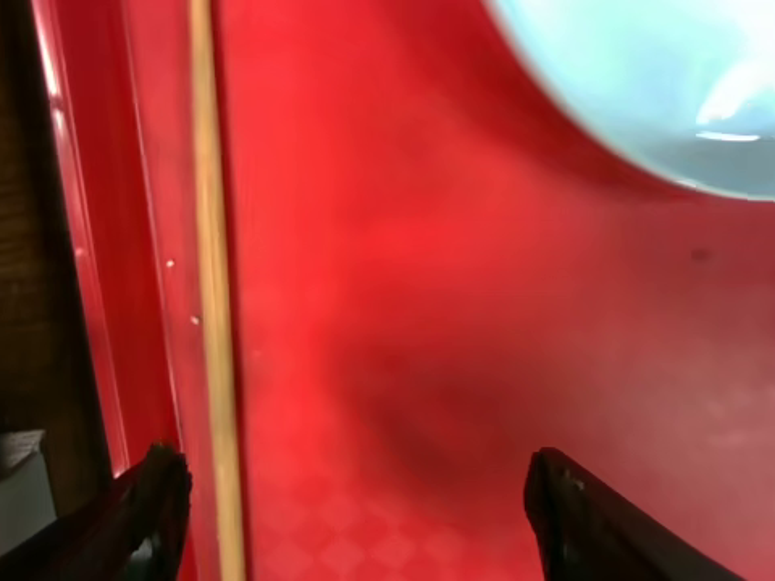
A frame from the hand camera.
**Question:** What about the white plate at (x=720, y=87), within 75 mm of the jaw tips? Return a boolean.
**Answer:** false

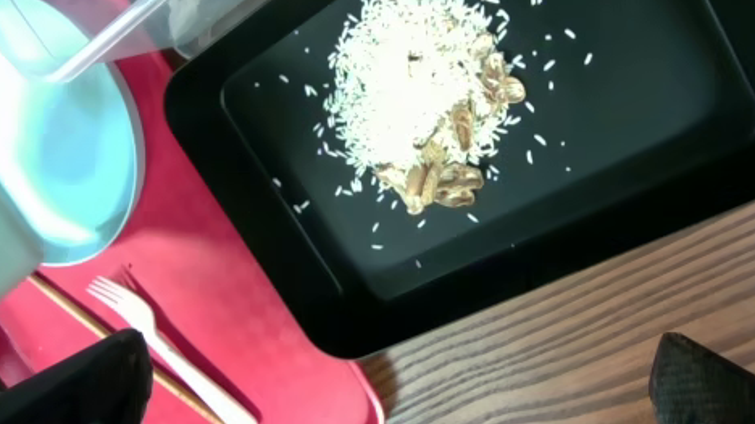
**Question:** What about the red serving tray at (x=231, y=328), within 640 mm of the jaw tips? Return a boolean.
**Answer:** true

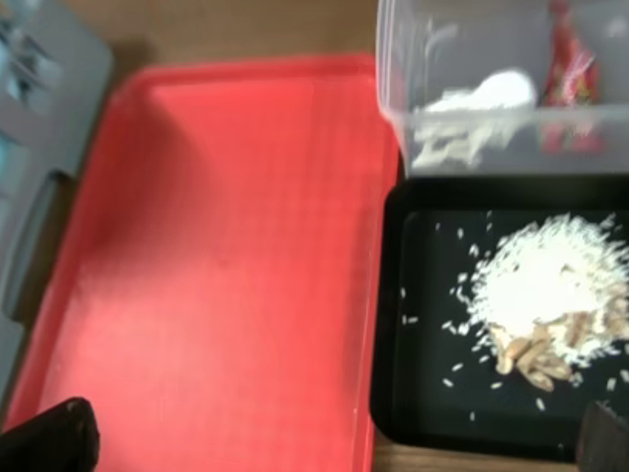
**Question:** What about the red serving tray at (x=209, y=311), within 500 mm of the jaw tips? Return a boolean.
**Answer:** true

